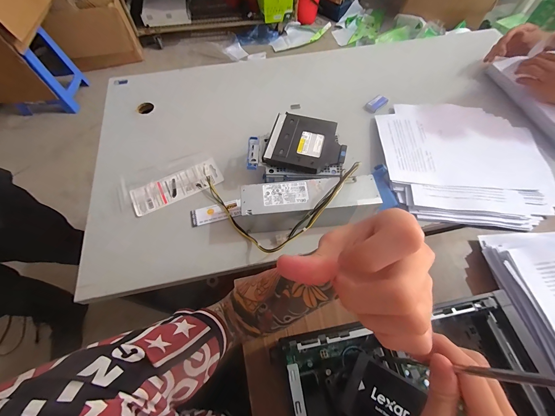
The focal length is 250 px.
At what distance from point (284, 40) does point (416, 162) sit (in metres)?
2.26

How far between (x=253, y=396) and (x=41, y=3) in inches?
88.97

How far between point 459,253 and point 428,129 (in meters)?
0.29

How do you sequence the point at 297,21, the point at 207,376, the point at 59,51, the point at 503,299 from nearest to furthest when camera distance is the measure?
1. the point at 207,376
2. the point at 503,299
3. the point at 59,51
4. the point at 297,21

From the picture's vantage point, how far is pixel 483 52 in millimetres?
786

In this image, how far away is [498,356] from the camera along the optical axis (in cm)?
35.6

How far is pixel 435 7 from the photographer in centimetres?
208.8

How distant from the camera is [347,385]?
1.035 feet

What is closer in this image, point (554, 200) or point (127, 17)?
point (554, 200)

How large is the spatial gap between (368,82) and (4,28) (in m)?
1.80

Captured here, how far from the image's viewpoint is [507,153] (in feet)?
1.81

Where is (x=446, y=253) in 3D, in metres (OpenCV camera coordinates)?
(0.312, 0.084, 0.470)

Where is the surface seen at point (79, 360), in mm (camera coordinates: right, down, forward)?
(-169, 131, 217)

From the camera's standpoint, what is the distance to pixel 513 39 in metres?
0.67

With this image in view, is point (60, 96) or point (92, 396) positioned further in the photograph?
point (60, 96)

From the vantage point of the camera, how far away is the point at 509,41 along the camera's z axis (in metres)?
0.67

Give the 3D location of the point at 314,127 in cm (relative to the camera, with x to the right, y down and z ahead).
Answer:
(7.8, -16.8, 53.2)

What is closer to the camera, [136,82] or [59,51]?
[136,82]

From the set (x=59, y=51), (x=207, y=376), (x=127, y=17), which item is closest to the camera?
(x=207, y=376)

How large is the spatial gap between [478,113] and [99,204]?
2.909ft

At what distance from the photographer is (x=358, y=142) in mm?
586

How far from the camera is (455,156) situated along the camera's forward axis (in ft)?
1.78

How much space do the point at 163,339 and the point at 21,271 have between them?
907mm
